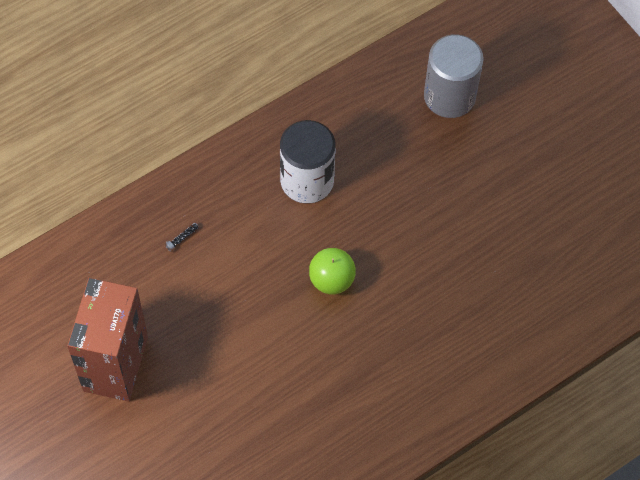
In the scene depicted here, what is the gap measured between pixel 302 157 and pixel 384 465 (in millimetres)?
416

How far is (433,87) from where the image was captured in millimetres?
2278

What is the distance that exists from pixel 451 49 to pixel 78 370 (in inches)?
26.20

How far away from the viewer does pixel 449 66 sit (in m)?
2.240

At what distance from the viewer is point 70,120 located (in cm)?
302.6

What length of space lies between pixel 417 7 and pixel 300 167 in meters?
1.045

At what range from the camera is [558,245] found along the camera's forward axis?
2.251 m

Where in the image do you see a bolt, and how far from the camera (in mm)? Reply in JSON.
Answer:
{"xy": [181, 237], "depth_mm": 2237}

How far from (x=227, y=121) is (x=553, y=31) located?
0.817 m

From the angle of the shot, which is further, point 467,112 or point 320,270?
point 467,112

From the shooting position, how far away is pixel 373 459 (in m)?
2.119

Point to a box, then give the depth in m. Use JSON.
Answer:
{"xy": [108, 339], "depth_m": 2.008}

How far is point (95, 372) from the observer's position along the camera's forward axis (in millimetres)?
2071

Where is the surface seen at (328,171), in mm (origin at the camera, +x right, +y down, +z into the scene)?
(11, -92, 2210)

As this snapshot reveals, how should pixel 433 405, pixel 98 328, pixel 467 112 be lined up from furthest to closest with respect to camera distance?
pixel 467 112 > pixel 433 405 > pixel 98 328

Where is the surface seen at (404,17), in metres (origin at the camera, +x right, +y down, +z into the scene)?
(0.160, -0.421, 3.129)

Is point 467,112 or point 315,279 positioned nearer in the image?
point 315,279

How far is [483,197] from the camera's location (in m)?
2.280

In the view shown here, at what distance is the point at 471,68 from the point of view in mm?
2239
